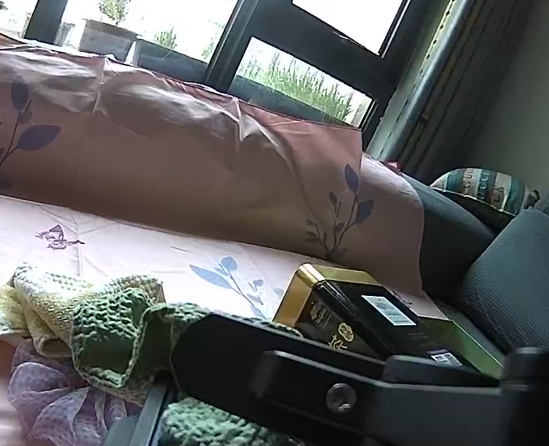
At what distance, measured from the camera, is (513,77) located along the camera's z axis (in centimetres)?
145.4

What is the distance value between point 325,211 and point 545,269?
0.57 meters

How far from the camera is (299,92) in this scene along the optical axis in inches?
60.49

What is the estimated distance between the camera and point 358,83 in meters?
1.53

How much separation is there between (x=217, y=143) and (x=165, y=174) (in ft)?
0.34

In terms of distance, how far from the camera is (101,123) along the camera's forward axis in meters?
0.57

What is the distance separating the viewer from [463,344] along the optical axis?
51.7cm

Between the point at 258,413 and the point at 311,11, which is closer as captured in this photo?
the point at 258,413

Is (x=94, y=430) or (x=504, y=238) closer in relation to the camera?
(x=94, y=430)

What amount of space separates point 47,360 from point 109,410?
5.4 centimetres

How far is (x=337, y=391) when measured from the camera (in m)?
0.06

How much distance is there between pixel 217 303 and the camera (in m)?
0.46

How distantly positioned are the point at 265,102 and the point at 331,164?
0.77 meters

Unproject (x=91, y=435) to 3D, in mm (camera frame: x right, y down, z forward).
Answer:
(-103, 118, 201)

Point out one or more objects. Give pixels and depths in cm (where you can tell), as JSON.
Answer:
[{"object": "lilac mesh pouf", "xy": [66, 399]}, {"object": "yellow waffle towel", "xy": [17, 309], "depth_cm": 28.4}, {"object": "pink pillow", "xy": [121, 128], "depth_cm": 58.2}]

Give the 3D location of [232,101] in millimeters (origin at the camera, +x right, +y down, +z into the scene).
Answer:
(-72, -216, 733)

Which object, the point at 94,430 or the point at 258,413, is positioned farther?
the point at 94,430

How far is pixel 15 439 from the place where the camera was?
0.20 metres
